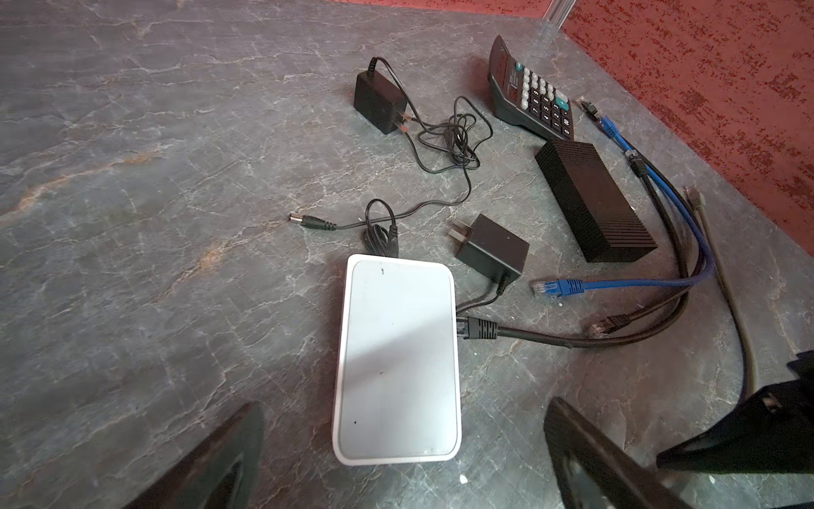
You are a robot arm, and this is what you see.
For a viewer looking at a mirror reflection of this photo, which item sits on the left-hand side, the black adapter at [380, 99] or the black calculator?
The black calculator.

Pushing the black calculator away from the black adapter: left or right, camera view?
Right.

